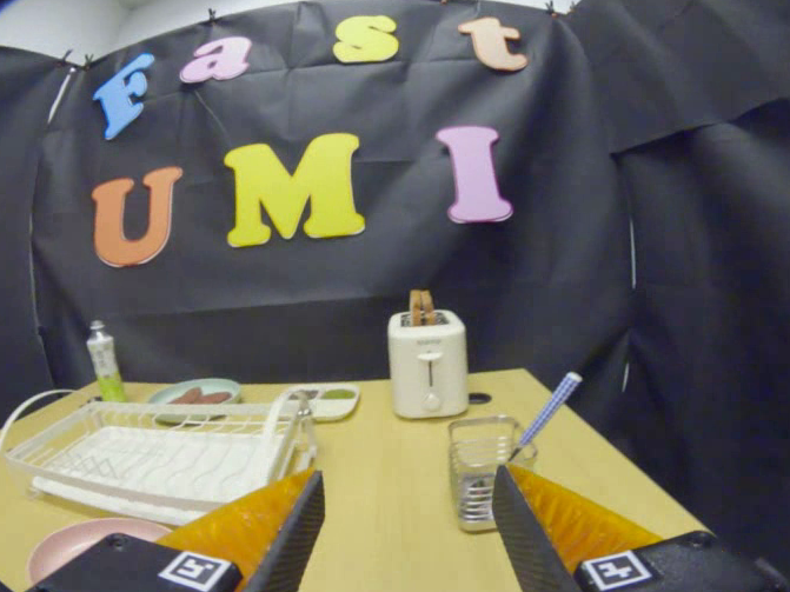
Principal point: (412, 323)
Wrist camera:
- In millimeters, what is the displacement from the camera's optical center to the white toaster? Use the axes x right, y up, z backward.
= (28, -71, -589)
